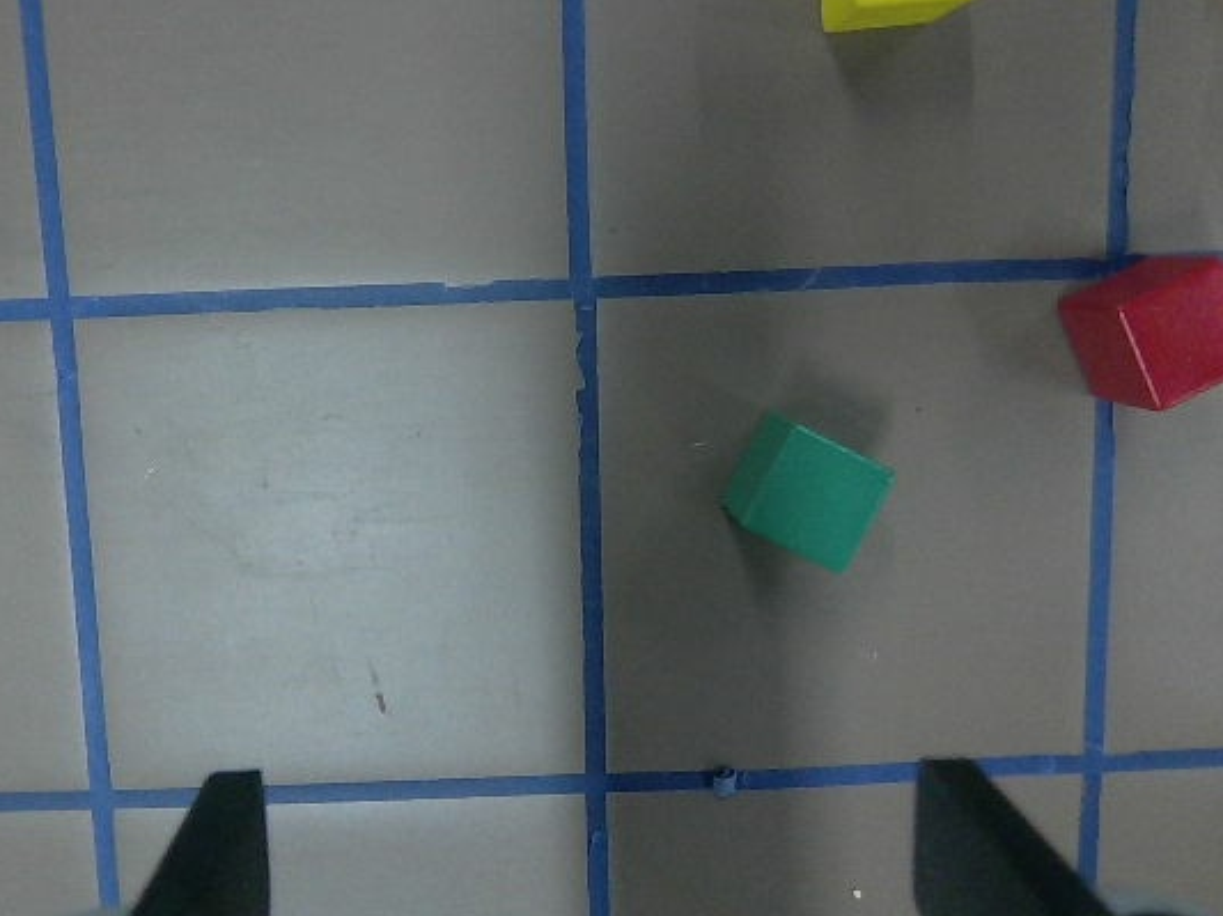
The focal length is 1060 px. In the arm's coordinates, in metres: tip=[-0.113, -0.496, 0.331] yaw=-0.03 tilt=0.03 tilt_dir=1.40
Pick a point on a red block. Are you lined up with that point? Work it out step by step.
Red block: at (1148, 331)
Going straight down, the gripper lands at: (529, 469)
Offset right in the image ≈ 0.253 m
Offset up in the image ≈ 0.060 m
Image right, in the arm's axes = (cos(yaw), sin(yaw)) = (cos(-0.03), sin(-0.03)) = (1.000, -0.030)
Image up, in the arm's axes = (-sin(yaw), cos(yaw)) = (0.030, 1.000)
Move = offset right × image right + offset up × image up = 0.253 × (1.000, -0.030) + 0.060 × (0.030, 1.000) = (0.255, 0.052) m
Goal = tip + move = (-0.113, -0.496) + (0.255, 0.052) = (0.142, -0.444) m
Distance to move = √(0.255² + 0.052²) = 0.260 m
Lined up (within 0.02 m)? 0.260 ≥ 0.02, so no
